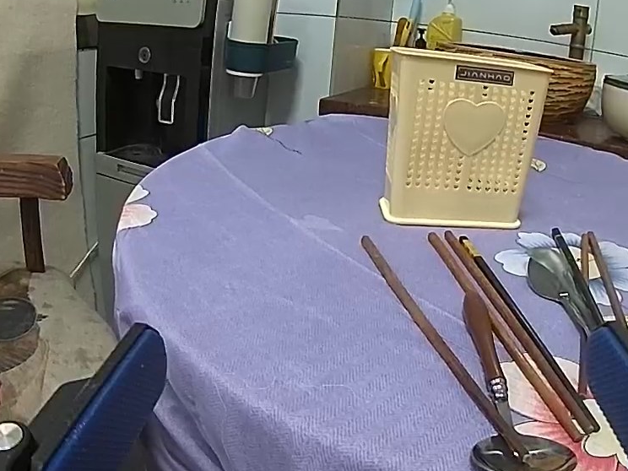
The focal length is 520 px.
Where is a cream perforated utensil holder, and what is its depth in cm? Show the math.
Pixel: (463, 136)
Edge pixels: (388, 134), (533, 146)
Span in the image = sqrt((533 - 388)^2 + (146 - 134)^2) = 145 px
Real span ≈ 13.4 cm
Distance = focal length * real span / span in the image = 520 * 13.4 / 145 = 48.1 cm
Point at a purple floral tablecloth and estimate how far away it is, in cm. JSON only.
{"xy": [290, 348], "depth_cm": 27.9}
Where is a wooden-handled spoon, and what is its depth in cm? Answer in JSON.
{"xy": [499, 388], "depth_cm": 25.5}
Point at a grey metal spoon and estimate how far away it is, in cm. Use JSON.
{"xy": [555, 283], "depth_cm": 36.9}
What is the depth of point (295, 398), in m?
0.239
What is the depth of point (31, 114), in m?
0.918
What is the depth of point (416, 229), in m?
0.464
